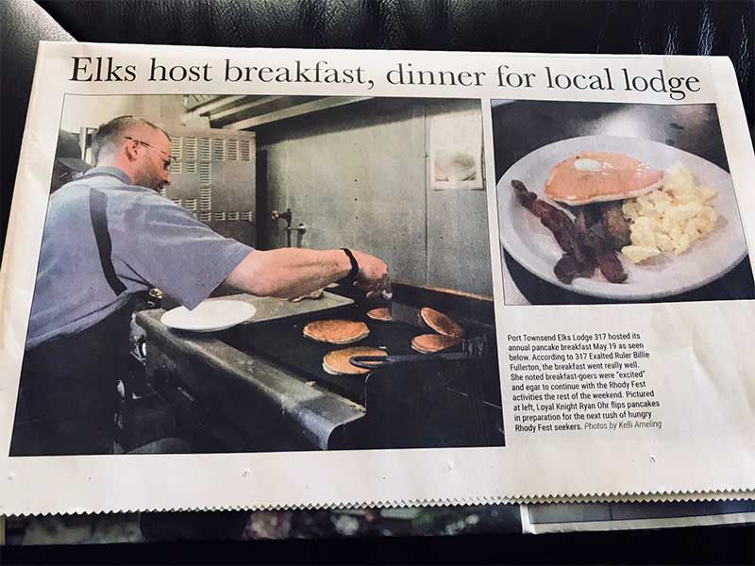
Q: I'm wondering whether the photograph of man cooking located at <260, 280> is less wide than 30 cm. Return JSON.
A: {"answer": true}
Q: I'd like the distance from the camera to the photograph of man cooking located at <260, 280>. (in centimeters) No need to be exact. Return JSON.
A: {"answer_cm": 30}
